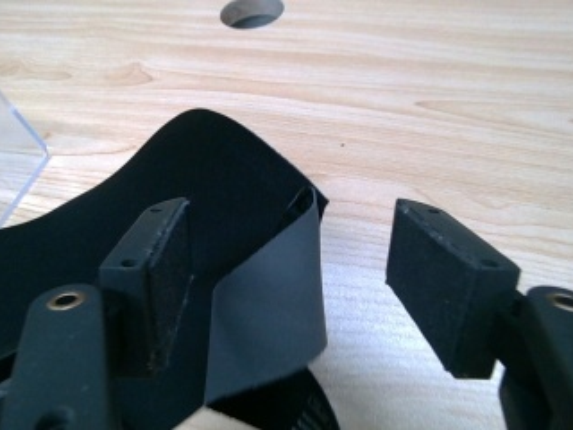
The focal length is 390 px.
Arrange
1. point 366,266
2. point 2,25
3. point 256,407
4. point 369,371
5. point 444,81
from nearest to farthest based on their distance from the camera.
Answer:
point 256,407 → point 369,371 → point 366,266 → point 444,81 → point 2,25

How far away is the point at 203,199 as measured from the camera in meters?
0.20

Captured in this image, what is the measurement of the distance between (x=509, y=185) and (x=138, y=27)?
286mm

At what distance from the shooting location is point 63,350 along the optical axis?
0.05 metres

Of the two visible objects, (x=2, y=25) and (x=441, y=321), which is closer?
(x=441, y=321)

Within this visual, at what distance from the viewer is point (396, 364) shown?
153 millimetres

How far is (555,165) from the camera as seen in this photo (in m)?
0.20

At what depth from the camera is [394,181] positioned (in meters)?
0.20

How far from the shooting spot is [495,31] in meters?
0.26

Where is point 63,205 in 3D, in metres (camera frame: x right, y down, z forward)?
(-0.123, -0.005, 0.205)

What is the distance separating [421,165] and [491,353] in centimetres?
13.9

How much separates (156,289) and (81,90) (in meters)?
0.25

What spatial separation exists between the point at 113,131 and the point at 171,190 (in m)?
0.07

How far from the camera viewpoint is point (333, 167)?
0.21m

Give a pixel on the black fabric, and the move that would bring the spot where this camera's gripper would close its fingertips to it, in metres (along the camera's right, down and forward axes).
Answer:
[176,169], offset (-0.061, -0.032, 0.097)

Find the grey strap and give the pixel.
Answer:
(274, 296)

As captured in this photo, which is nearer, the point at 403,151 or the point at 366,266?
the point at 366,266

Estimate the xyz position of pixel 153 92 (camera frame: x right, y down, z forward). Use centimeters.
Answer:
(-9.0, -8.3, 25.7)

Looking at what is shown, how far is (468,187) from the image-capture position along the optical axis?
0.19 m
